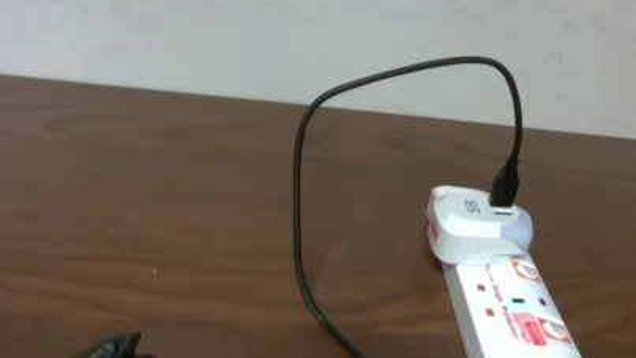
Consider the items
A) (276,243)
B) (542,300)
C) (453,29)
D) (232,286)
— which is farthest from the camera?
(453,29)

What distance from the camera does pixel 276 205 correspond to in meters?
0.427

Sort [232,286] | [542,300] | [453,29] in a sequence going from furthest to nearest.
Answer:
[453,29], [232,286], [542,300]

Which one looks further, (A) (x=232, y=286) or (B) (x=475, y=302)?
(A) (x=232, y=286)

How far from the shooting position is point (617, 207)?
0.467 meters

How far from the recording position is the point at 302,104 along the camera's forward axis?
61.5 centimetres

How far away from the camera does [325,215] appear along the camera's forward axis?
0.420 m

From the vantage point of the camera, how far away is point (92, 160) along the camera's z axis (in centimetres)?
47.9

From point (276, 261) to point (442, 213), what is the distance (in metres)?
0.122

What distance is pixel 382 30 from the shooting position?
0.572 metres

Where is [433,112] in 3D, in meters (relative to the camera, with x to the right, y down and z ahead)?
(0.142, -0.081, 0.618)

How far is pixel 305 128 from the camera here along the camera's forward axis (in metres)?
0.531

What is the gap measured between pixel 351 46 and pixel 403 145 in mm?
133

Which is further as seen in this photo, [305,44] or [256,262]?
[305,44]

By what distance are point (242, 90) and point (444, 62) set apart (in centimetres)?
23.5

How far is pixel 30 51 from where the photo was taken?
0.600 m

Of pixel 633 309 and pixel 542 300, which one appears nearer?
pixel 542 300

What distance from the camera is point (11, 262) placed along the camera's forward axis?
359mm

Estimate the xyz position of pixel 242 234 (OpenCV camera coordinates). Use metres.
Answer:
(-0.055, 0.042, 0.393)

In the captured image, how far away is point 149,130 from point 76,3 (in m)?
0.161

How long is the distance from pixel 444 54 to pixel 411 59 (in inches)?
1.52

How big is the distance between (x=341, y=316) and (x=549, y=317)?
0.128 metres

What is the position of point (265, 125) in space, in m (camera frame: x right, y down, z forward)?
(-0.053, -0.057, 0.560)
